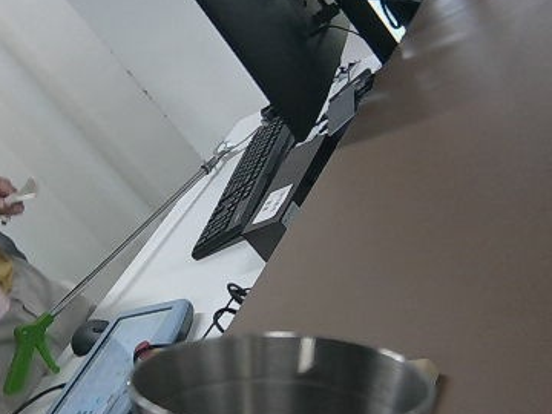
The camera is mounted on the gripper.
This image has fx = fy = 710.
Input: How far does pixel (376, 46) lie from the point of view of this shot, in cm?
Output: 122.1 centimetres
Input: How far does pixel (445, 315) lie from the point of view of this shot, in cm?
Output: 60.4 centimetres
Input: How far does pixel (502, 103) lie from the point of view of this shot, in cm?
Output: 87.3 centimetres
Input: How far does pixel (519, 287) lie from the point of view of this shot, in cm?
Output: 58.1 centimetres
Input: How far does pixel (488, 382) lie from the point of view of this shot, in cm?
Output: 51.3 centimetres
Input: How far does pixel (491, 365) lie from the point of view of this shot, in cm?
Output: 52.6 centimetres
